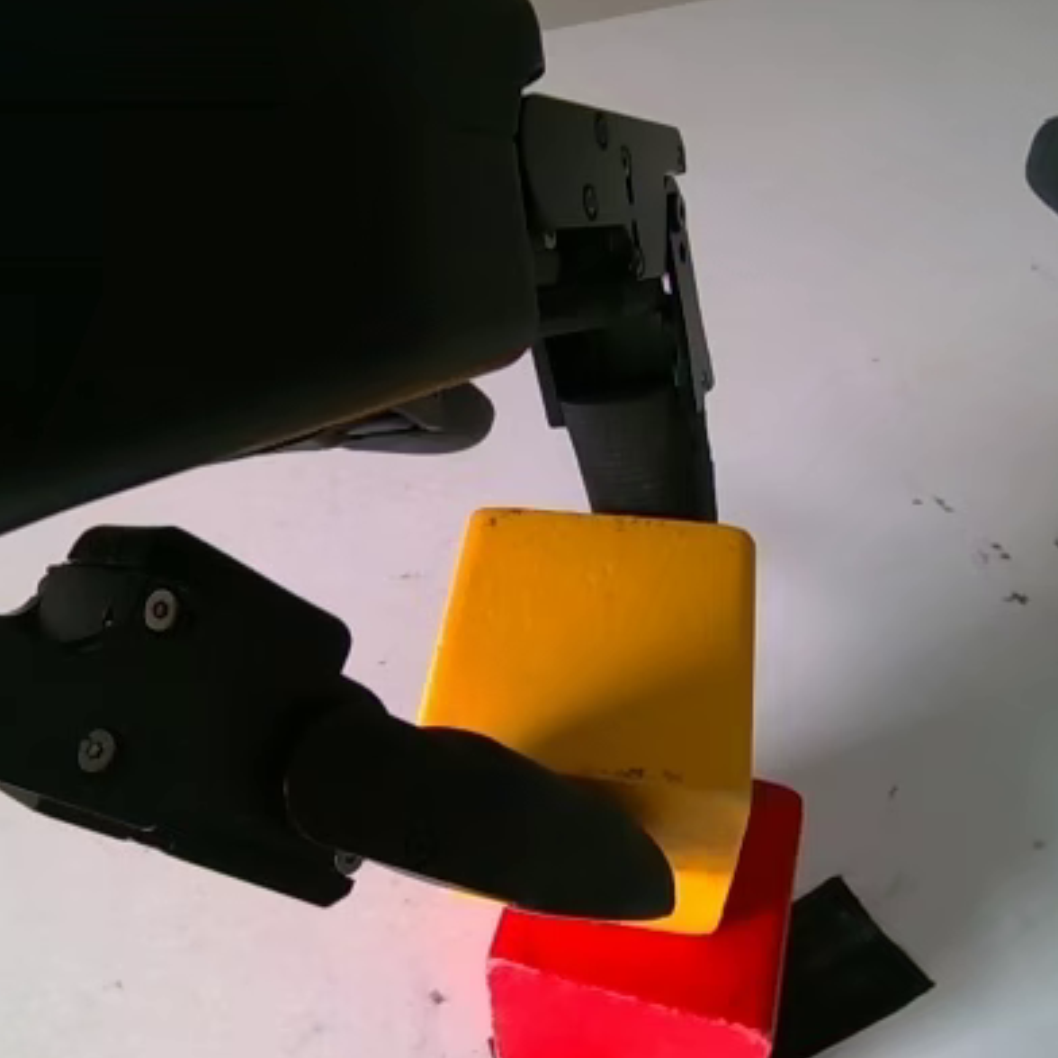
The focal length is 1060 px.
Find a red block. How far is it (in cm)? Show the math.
Pixel: (643, 1021)
Endpoints: (499, 926), (782, 964)
Span in pixels = sqrt((782 - 499)^2 + (964 - 926)^2) = 286 px
True span ≈ 4.5 cm
Depth = focal length * true span / span in pixels = 1060 * 4.5 / 286 = 16.7 cm
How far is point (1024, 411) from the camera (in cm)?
31.8
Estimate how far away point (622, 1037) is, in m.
0.174
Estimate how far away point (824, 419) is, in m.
0.323
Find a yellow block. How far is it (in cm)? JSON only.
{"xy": [595, 649], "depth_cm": 14.3}
